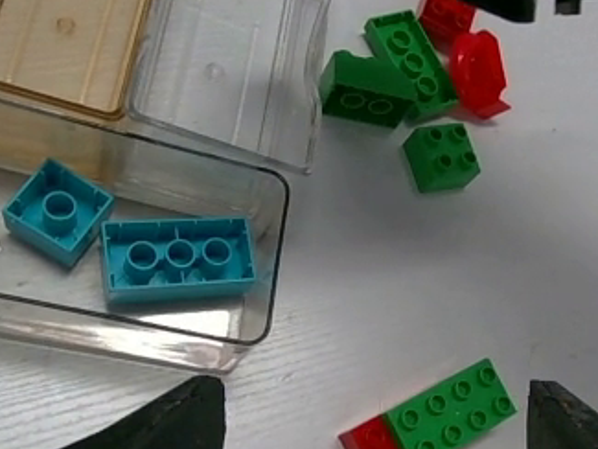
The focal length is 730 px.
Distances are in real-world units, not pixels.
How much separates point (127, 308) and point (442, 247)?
0.17 meters

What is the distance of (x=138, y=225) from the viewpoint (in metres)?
0.33

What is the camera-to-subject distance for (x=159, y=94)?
0.38 meters

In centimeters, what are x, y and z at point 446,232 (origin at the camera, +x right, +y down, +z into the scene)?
(8.3, 0.4, 40.3)

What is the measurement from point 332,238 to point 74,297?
0.13 meters

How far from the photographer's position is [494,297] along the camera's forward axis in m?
0.40

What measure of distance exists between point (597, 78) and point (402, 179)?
183 mm

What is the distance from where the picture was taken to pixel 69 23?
0.39 m

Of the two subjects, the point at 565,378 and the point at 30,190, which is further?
the point at 565,378

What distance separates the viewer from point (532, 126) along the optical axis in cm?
45.3

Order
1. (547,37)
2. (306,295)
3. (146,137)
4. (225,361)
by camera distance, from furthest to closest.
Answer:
1. (547,37)
2. (306,295)
3. (225,361)
4. (146,137)

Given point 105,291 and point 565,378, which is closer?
point 105,291

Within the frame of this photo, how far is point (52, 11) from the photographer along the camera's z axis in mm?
386

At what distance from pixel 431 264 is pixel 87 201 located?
17.6cm

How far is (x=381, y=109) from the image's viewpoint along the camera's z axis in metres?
0.41

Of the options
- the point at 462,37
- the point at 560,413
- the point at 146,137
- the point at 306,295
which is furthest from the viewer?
the point at 462,37

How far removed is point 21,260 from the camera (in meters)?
0.33

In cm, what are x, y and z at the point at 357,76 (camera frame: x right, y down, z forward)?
(3.2, -7.7, 38.8)

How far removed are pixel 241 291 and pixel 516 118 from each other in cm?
21.8

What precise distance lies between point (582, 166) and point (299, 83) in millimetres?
188

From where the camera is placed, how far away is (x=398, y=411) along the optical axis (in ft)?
1.06

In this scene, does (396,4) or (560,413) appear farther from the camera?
(396,4)

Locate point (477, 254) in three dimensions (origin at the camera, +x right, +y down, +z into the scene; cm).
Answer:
(10.1, 1.7, 40.3)
